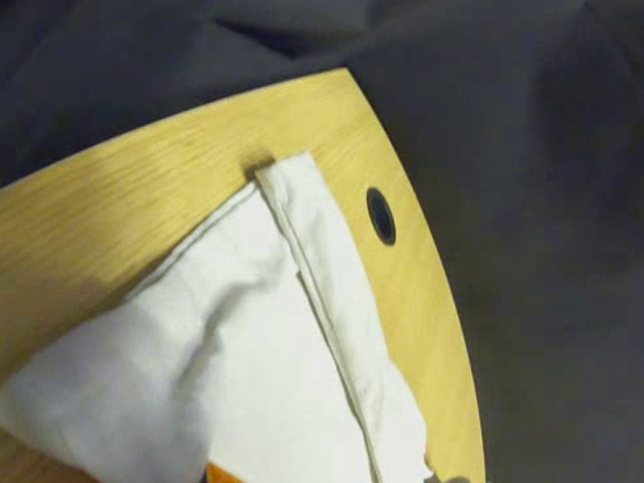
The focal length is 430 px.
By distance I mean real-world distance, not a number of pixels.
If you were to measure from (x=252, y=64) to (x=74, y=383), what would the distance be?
334 mm

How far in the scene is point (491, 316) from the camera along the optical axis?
547 millimetres

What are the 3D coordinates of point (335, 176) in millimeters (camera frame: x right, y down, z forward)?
(12, -55, 312)

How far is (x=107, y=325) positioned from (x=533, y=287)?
20.12 inches

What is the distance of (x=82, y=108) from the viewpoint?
35.6cm

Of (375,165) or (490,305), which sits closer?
(375,165)

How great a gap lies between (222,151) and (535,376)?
1.876 ft

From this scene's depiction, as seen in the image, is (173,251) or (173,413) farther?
(173,251)

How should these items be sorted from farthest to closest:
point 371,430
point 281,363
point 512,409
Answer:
1. point 512,409
2. point 371,430
3. point 281,363

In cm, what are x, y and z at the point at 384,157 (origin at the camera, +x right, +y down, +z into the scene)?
(7.0, -10.0, 44.1)

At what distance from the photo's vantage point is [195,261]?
0.166m

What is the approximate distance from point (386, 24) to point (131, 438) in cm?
40.7

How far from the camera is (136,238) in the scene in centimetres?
14.6

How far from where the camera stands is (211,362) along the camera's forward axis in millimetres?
145

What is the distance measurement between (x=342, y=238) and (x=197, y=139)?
103mm

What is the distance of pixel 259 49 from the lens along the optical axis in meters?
0.334

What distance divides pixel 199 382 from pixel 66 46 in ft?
1.236

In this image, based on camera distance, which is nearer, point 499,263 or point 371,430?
point 371,430

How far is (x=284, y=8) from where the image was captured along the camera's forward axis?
306mm

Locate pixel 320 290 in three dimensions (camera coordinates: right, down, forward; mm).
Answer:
(-1, 30, 230)

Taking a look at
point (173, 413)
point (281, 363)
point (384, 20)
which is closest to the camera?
point (173, 413)

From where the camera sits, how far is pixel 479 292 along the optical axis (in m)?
0.541

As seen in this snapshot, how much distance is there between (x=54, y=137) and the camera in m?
0.374
